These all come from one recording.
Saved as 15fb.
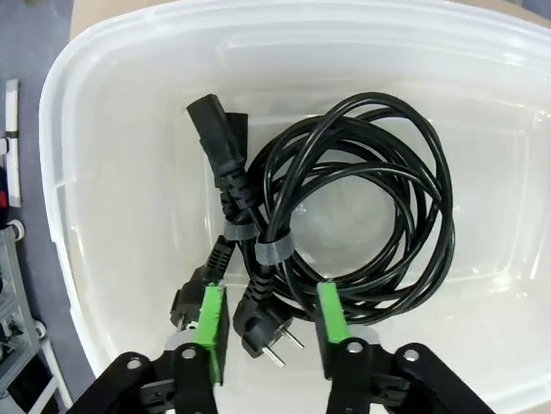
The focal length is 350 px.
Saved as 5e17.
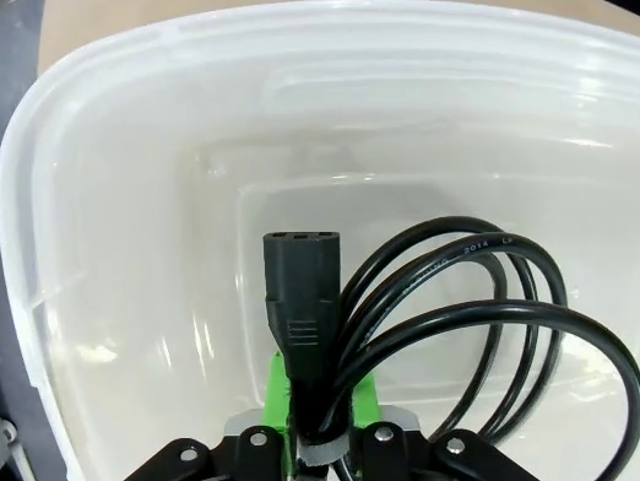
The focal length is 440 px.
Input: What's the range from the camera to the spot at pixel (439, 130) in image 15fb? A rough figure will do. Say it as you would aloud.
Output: two hundred twenty-one millimetres
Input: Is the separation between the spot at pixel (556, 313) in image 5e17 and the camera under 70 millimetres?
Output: no
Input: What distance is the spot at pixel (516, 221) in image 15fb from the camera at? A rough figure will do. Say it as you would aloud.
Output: two hundred forty millimetres
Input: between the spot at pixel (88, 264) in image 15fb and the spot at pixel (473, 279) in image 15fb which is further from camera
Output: the spot at pixel (473, 279) in image 15fb
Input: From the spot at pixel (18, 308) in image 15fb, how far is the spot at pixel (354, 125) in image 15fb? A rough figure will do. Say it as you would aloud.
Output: one thousand five hundred fifty-four millimetres
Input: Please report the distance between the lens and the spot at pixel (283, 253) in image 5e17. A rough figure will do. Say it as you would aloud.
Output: one hundred twenty-four millimetres
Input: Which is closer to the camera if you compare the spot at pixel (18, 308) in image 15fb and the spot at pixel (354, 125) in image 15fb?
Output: the spot at pixel (354, 125) in image 15fb
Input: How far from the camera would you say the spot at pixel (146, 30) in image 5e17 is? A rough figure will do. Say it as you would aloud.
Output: eighty-five millimetres
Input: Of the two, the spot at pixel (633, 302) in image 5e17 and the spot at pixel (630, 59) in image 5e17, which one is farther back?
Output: the spot at pixel (633, 302) in image 5e17
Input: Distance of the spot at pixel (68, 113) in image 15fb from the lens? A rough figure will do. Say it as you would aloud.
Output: one hundred twenty-eight millimetres
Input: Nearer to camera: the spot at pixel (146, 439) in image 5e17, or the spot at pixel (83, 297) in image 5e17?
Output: the spot at pixel (83, 297) in image 5e17
